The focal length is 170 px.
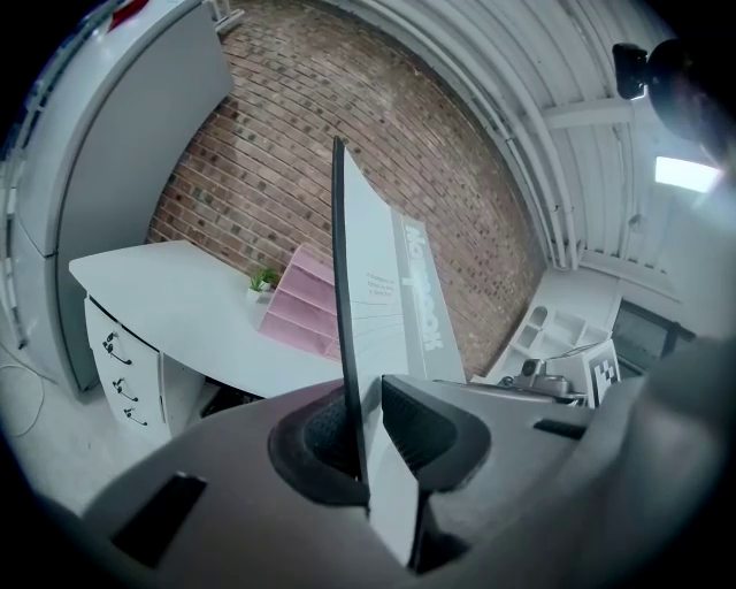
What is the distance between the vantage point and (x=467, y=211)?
3.419ft

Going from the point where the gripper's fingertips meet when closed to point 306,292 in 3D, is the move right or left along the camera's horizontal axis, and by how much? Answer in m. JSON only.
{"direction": "left", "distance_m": 0.196}

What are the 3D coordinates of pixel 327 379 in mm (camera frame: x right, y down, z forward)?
(-127, 260, 471)

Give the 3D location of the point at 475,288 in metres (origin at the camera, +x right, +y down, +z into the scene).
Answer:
(0.867, -0.025, 1.299)

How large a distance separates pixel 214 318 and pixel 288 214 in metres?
0.54

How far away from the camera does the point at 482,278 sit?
1.30 m

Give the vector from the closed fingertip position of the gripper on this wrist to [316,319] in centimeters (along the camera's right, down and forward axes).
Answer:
(-17.8, 3.6, 42.4)

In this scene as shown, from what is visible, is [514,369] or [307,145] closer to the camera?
[307,145]

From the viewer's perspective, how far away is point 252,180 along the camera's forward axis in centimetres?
60.6

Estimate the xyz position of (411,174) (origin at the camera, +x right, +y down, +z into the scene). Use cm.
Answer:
(22.6, -64.8, 83.9)

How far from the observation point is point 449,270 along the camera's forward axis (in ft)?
3.74

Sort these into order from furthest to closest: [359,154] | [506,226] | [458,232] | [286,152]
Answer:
[506,226] > [458,232] > [359,154] > [286,152]

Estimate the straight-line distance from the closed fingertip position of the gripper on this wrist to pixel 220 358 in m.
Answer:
0.41

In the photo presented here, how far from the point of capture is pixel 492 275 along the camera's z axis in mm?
1341

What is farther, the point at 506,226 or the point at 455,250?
the point at 506,226

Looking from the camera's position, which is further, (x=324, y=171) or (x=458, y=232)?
(x=458, y=232)

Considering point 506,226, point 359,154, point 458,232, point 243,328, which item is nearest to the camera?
point 243,328

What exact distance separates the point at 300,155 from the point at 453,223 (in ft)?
3.17

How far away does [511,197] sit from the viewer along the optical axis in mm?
1164

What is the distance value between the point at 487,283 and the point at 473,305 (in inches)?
9.08

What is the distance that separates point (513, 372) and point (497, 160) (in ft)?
7.14

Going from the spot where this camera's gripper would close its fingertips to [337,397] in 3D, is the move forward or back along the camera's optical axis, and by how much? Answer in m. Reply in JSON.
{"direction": "back", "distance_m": 0.031}

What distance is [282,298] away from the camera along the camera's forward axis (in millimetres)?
458

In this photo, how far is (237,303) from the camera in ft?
1.66

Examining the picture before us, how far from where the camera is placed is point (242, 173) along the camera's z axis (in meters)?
0.58

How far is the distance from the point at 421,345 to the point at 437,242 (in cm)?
103.4

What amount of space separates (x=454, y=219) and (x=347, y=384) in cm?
121.8
